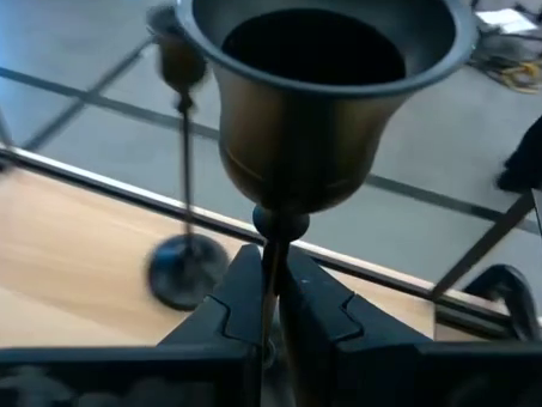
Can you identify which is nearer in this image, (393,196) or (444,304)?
(444,304)

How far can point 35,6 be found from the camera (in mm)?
2464

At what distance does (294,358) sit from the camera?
84 millimetres

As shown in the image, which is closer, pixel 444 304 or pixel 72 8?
pixel 444 304

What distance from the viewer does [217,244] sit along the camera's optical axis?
325 millimetres

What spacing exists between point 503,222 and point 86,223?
32.0cm

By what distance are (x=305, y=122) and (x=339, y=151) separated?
0.011 m

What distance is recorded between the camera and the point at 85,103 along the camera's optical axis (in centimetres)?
183.6

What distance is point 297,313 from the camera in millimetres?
79

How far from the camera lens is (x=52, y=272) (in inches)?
11.67

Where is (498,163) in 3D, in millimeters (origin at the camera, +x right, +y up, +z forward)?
(1088, 193, 1948)

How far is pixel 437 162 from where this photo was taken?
6.204ft

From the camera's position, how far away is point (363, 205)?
1635mm

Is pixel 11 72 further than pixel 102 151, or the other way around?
pixel 11 72

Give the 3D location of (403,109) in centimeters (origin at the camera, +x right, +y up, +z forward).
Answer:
(71.0, 50.6, 214.8)

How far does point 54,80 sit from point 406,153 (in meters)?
1.808

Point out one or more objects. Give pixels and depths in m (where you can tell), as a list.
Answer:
- brass-looking cup (320,89)
- placed holder (187,272): 0.296 m

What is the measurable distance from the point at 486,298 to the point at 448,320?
2.23 inches
